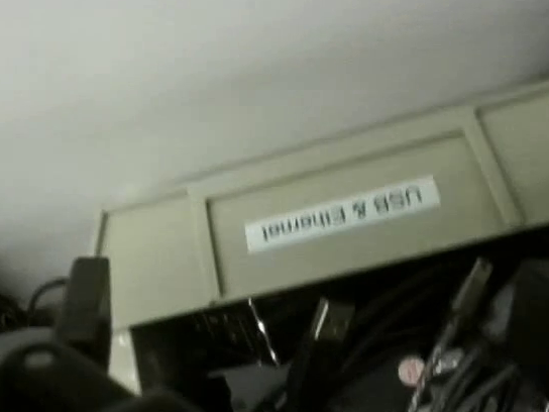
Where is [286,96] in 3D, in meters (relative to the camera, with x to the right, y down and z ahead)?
(0.004, -0.047, 0.328)

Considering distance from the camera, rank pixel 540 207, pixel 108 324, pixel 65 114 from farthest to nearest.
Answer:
pixel 65 114, pixel 540 207, pixel 108 324

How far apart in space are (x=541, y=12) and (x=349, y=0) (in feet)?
0.269

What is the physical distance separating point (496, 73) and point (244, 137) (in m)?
0.112

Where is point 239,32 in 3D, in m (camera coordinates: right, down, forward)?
(-0.014, -0.067, 0.294)

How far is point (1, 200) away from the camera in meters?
0.345

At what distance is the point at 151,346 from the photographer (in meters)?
0.269

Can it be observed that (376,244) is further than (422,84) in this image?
No

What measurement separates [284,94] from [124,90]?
0.227 ft

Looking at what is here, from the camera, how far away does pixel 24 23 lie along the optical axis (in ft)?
0.880

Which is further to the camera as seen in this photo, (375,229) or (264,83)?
(264,83)

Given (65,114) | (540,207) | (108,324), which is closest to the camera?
(108,324)

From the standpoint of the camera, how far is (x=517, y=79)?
0.347 metres

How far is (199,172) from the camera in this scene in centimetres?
35.7

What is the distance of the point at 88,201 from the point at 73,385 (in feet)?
0.865

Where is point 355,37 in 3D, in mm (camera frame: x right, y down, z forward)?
(32, -67, 308)

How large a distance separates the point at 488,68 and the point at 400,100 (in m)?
0.039

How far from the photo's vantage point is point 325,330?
28.4 centimetres

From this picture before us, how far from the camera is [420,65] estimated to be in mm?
328

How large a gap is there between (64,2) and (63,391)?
7.77 inches

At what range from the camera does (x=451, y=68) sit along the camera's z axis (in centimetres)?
33.4

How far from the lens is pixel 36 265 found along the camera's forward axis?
15.54 inches

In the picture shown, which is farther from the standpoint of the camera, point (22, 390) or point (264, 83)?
point (264, 83)
